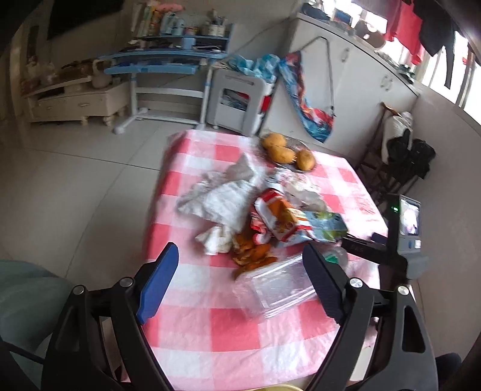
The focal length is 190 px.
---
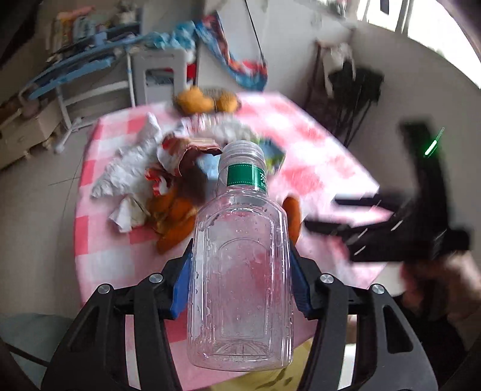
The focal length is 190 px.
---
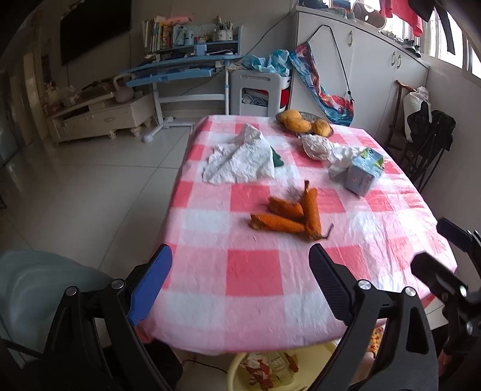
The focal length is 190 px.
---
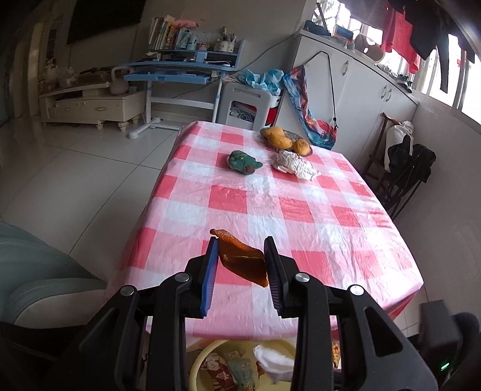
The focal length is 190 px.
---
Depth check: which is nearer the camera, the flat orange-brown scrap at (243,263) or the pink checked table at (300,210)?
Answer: The flat orange-brown scrap
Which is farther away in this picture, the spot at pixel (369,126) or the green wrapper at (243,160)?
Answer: The spot at pixel (369,126)
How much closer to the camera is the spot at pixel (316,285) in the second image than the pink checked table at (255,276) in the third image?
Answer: 0.100 m
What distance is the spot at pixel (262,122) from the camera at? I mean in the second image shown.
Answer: 0.367 m
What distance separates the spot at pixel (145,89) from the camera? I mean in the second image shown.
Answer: 0.937 m
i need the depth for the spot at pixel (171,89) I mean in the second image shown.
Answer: 0.970 m
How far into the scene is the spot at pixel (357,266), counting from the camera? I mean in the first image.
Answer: 0.261 m
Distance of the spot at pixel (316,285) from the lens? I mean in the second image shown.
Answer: 0.074 m
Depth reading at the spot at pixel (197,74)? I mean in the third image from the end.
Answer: 0.993 m
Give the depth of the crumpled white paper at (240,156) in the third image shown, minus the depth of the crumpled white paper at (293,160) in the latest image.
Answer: -0.077 m
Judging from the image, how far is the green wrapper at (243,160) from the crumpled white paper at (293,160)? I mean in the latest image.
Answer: 0.109 m
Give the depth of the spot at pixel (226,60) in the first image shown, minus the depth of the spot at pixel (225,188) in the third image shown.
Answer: 0.750 m
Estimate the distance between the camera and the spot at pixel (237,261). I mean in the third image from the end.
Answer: 0.090 m
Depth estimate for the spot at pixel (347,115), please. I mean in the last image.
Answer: 1.131 m
